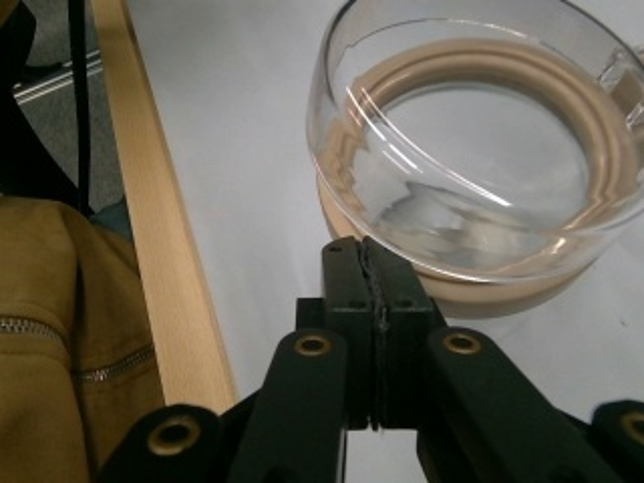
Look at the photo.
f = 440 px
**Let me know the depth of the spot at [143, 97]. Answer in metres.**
Somewhere near 0.262 metres.

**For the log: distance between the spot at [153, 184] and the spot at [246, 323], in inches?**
It comes to 3.8 inches.

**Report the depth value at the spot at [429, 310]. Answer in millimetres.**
It's 78 millimetres away.

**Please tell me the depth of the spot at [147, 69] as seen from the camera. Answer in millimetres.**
Estimated at 269 millimetres.

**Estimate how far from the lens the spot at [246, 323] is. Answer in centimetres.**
It's 20.1 centimetres away.

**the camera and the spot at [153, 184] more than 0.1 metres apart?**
yes

